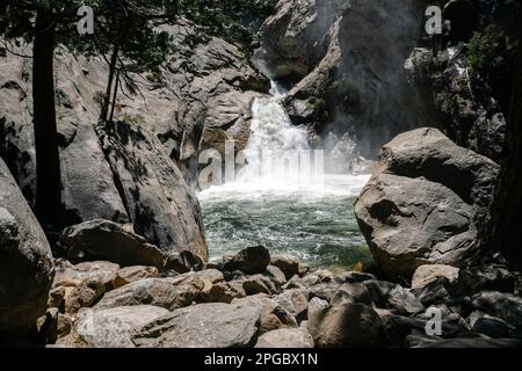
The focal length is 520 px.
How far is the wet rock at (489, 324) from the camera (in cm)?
458.2
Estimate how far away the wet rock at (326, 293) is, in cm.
609.8
